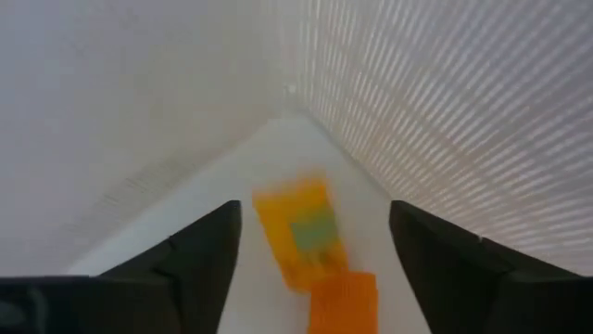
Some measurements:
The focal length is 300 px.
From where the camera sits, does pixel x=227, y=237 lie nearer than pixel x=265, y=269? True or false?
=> True.
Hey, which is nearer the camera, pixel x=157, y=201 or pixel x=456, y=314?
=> Pixel x=456, y=314.
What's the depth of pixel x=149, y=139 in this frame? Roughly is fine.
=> Approximately 7 in.
